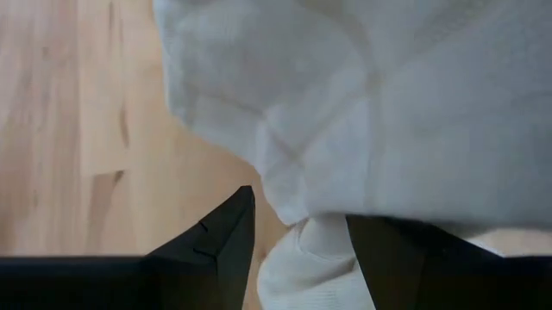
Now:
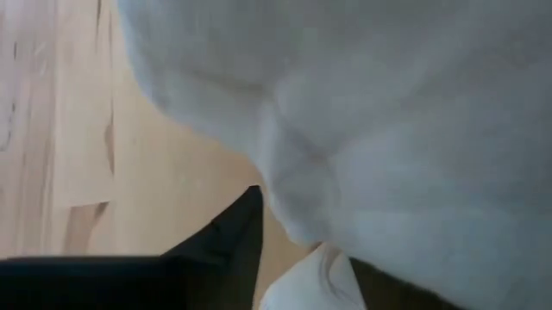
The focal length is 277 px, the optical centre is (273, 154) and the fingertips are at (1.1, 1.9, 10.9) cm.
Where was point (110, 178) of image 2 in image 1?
[125, 149]
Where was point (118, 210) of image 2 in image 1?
[133, 179]
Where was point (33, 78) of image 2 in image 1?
[60, 74]
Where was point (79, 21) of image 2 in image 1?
[95, 26]
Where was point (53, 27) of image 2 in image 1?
[74, 32]
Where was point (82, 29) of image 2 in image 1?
[98, 33]
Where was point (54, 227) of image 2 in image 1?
[82, 195]
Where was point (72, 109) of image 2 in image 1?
[92, 98]
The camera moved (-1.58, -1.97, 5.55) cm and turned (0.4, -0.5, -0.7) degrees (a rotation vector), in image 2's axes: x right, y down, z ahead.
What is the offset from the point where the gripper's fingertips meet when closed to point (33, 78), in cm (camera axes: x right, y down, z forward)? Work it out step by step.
Match in image 1: (60, 74)
Lens distortion: small
Without the rotation = (60, 74) rotated by (-0.4, 0.5, 0.7) degrees = (65, 74)
Disparity in x = 65 − 33 = 32 px
Pixels from centre = 65 − 273 = -208 px
Depth = (focal length × move right − pixels from centre × move ahead) ÷ disparity = (277 × (-1.58) − (-208) × 5.55) ÷ 32 = (-437.66 − (-1154.4)) ÷ 32 = 716.74 ÷ 32 = 22.4 cm
Right of the camera ≈ -19.6 cm
Down from the camera ≈ -6.3 cm
Offset = (right, down, depth) − fingertips = (-19.6, -6.3, 22.4) − (1.1, 1.9, 10.9) = (-20.7, -8.2, 11.5) cm
Would the fingertips close on that exact spot? no
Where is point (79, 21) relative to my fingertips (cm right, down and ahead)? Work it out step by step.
Match in image 1: (95, 26)
Lens distortion: small
Without the rotation = (95, 26) rotated by (-0.4, 0.5, 0.7) degrees = (101, 27)
Disparity in x = 101 − 79 = 22 px
Pixels from centre = 101 − 273 = -172 px
Depth = (focal length × move right − pixels from centre × move ahead) ÷ disparity = (277 × (-1.58) − (-172) × 5.55) ÷ 22 = (-437.66 − (-954.6)) ÷ 22 = 516.94 ÷ 22 = 23.5 cm
Right of the camera ≈ -16.6 cm
Down from the camera ≈ -11.5 cm
Offset = (right, down, depth) − fingertips = (-16.6, -11.5, 23.5) − (1.1, 1.9, 10.9) = (-17.7, -13.4, 12.6) cm
Would the fingertips close on that exact spot? no
